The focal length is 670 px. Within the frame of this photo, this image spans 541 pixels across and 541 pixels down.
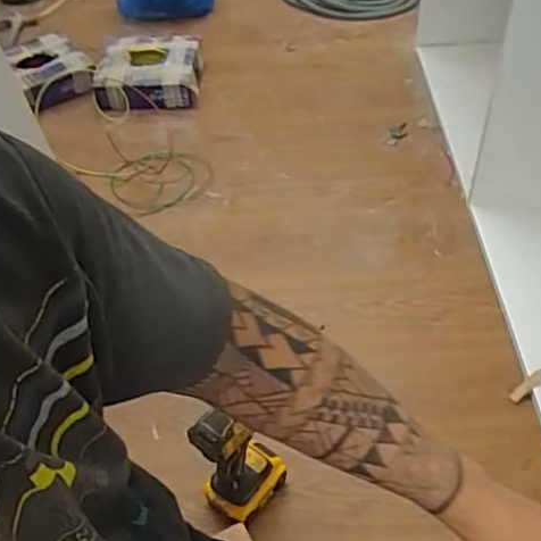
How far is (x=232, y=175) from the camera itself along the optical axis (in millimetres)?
1544

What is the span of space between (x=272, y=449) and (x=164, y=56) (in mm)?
1068

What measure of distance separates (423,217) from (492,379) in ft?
1.292

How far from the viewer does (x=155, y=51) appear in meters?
1.699

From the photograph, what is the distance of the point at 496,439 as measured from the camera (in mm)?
1116

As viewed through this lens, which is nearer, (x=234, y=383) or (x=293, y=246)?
(x=234, y=383)

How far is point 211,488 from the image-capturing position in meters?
0.964

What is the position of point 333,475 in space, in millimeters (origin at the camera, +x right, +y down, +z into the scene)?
(97, 316, 1042)

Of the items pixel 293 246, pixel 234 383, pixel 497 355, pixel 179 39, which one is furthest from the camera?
pixel 179 39

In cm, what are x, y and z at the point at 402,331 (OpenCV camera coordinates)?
(24.4, 11.2, 124.2)

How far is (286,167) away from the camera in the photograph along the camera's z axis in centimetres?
153.4

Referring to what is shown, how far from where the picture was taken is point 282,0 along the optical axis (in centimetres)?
199.9

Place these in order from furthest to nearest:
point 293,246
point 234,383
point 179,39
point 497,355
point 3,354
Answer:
point 179,39 → point 293,246 → point 497,355 → point 234,383 → point 3,354

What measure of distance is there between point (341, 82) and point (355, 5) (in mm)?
421

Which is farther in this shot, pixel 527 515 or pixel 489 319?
pixel 489 319

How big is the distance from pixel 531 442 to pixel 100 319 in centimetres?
95.8

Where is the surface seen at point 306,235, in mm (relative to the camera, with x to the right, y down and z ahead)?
(75, -73, 1417)

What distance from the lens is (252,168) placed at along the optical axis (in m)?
1.552

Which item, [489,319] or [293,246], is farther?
[293,246]

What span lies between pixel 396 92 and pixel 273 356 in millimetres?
1359

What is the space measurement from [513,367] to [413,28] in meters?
1.189

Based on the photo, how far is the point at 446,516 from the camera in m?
0.509

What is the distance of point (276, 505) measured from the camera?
1.018m
